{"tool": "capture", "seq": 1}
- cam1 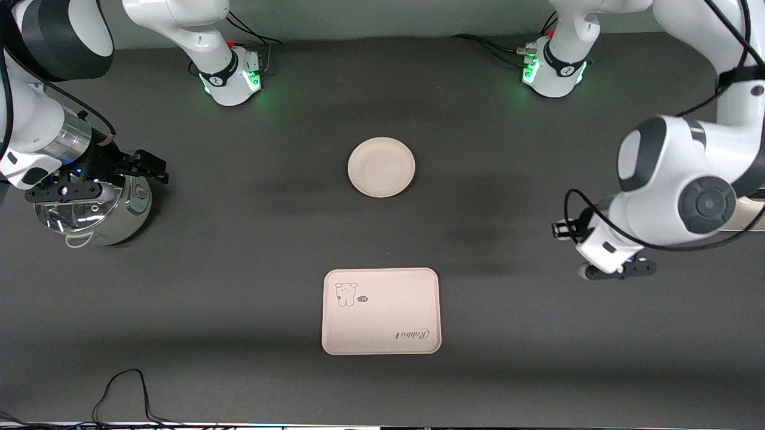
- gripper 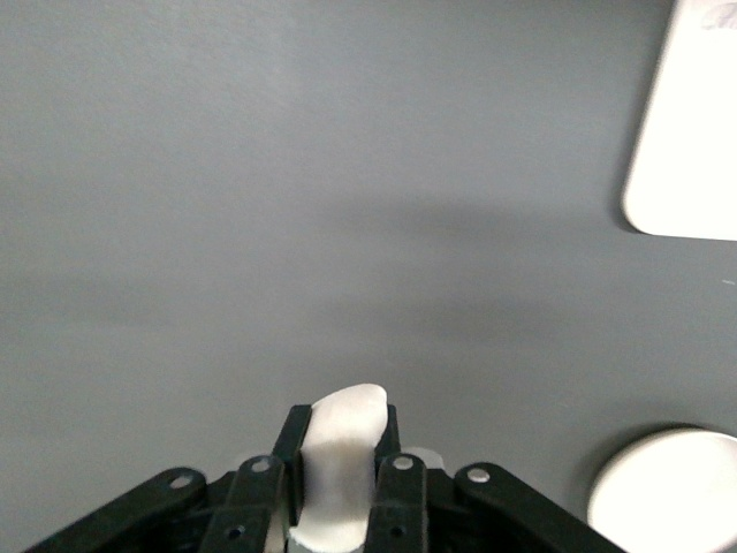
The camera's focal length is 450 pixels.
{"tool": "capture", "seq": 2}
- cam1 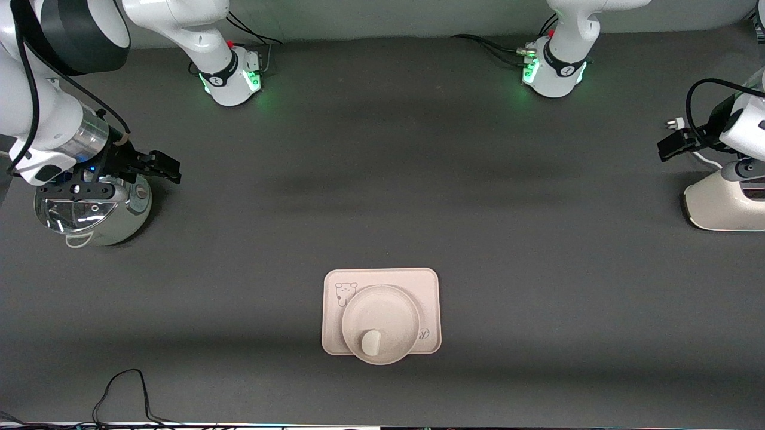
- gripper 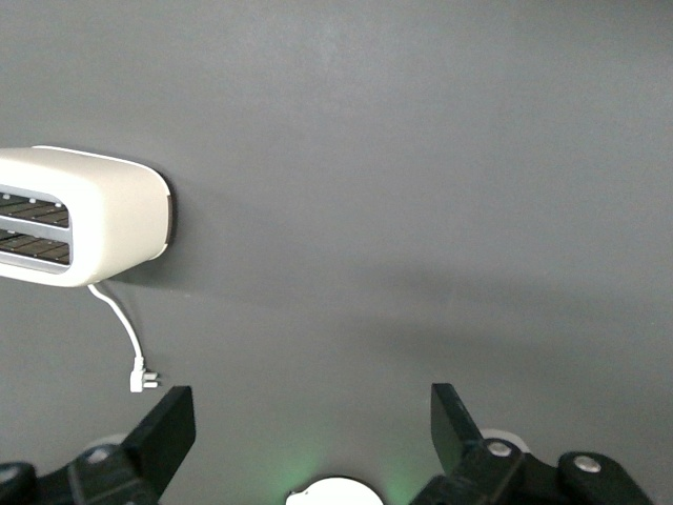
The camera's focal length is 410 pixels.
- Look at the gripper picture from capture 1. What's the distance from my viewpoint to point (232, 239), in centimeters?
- Roughly 40 cm.
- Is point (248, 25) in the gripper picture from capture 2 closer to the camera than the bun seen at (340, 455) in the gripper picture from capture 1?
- No.
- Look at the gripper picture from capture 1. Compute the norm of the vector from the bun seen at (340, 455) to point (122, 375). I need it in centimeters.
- Roughly 39 cm.
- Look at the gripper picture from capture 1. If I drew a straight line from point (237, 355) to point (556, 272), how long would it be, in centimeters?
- Roughly 32 cm.
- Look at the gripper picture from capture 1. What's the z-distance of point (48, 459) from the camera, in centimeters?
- Roughly 48 cm.
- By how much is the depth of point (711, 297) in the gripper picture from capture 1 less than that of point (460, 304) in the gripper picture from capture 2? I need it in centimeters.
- 12 cm.
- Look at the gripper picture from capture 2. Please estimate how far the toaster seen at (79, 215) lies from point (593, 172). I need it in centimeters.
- Roughly 58 cm.
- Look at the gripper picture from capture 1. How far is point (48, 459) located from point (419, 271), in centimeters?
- Roughly 44 cm.
